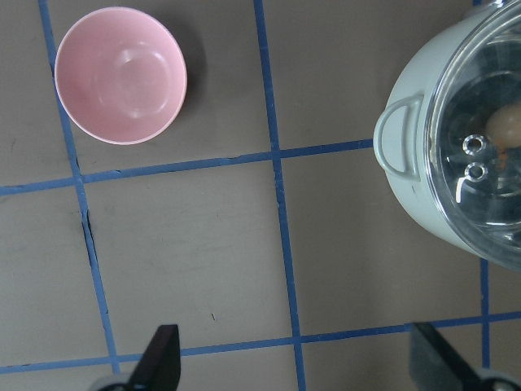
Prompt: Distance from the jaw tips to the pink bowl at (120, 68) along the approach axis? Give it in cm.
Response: Roughly 27.9 cm.

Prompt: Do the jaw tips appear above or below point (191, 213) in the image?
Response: Below.

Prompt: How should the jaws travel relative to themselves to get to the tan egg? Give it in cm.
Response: Right 23.4 cm, up 10.6 cm and forward 23.5 cm.

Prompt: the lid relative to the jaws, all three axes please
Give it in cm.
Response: Right 21.1 cm, up 8.9 cm and forward 24.8 cm.

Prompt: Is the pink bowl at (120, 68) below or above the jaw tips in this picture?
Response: Above.

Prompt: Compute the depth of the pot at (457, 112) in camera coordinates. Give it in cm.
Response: Roughly 39.6 cm.

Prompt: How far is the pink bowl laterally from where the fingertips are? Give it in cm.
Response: Left 17.2 cm.

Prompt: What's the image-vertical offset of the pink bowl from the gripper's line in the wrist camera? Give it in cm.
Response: Up 17.2 cm.

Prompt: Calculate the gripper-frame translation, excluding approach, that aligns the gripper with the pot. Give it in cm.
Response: Right 19.2 cm and up 12.1 cm.

